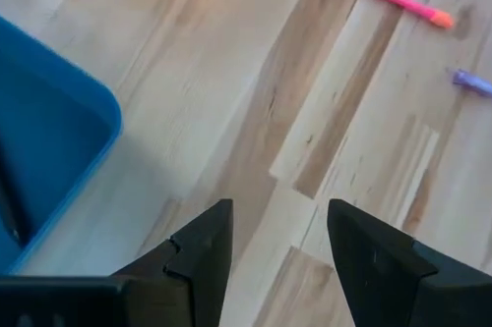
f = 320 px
**Question:** Using top-left origin pixel coordinates, which of the pink pencil seen at [437, 16] or the purple pen seen at [469, 81] has the minimum vertical coordinate?
[A] the purple pen
[B] the pink pencil
**Answer:** B

**Question:** A card covers exactly one half of the image, right or left. Which half must it be if the purple pen seen at [469, 81] is showing?
[A] left
[B] right
**Answer:** A

